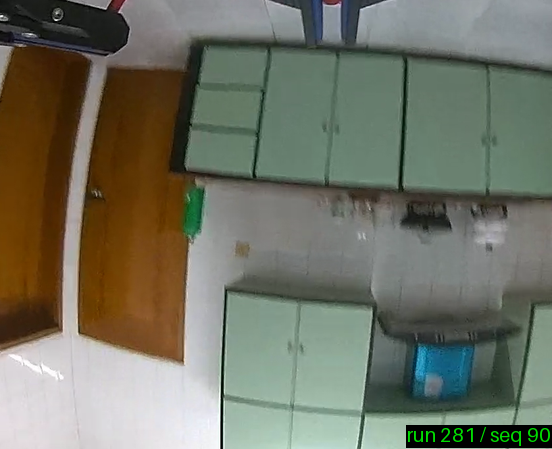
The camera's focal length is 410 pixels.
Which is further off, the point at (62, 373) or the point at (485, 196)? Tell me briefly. Looks like the point at (62, 373).
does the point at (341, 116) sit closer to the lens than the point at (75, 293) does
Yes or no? Yes.
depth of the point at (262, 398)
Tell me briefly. Around 7.0 feet.
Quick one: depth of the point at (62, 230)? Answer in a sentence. The depth is 8.7 feet.
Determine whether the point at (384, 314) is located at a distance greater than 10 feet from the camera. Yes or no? No.
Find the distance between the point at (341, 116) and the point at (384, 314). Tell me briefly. 4.1 feet or so.
